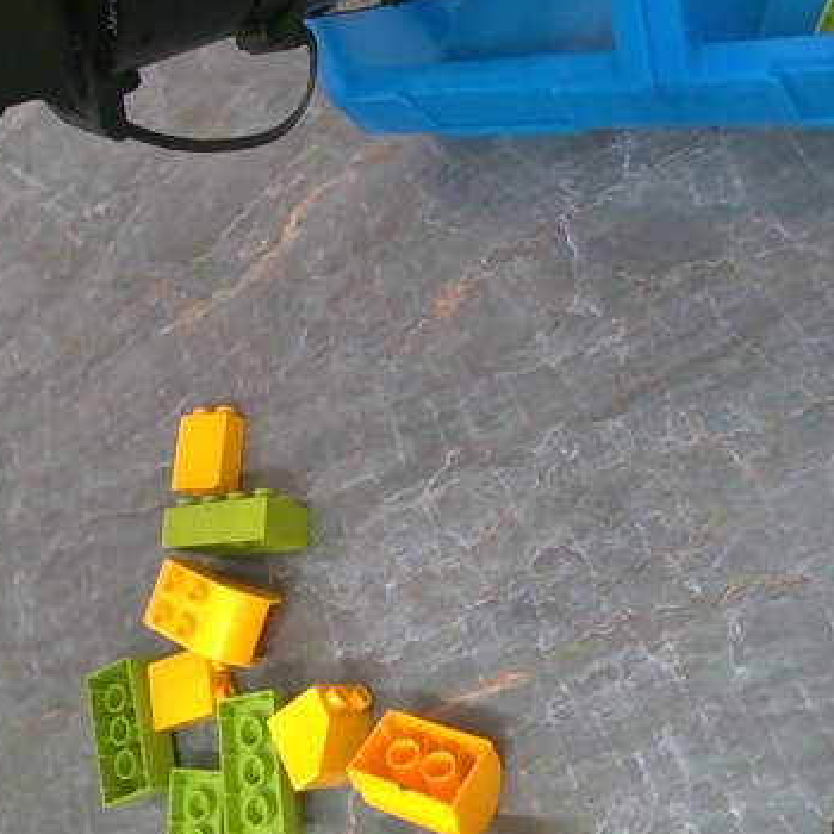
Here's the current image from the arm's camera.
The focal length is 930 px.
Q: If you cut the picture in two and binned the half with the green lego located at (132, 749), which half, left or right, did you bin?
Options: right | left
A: left
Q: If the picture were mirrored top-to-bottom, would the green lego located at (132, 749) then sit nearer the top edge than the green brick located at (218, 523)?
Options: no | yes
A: yes
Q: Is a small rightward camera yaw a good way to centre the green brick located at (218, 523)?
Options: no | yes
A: no
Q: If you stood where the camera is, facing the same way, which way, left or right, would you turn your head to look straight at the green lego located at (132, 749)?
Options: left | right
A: left
